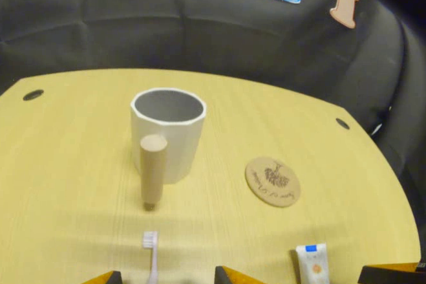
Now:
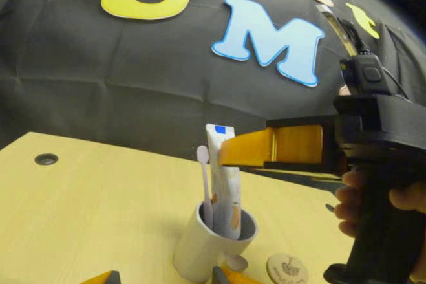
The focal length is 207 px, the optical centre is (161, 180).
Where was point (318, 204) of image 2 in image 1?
[326, 118]
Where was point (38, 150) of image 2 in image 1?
[27, 90]
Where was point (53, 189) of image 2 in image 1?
[37, 116]
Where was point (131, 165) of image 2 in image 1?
[113, 84]
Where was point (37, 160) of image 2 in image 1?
[25, 98]
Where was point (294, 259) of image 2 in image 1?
[283, 167]
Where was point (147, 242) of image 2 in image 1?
[111, 143]
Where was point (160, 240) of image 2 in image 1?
[124, 141]
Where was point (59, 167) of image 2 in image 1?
[46, 99]
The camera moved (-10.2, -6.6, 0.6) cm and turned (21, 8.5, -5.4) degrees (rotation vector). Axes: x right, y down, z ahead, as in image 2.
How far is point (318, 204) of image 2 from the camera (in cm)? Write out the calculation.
Same point in image 1: (326, 118)
Lens distortion: too large to triangulate
Depth ≈ 54.2 cm
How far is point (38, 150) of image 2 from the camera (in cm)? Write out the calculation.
Same point in image 1: (27, 90)
Lens distortion: too large to triangulate
Depth ≈ 46.8 cm
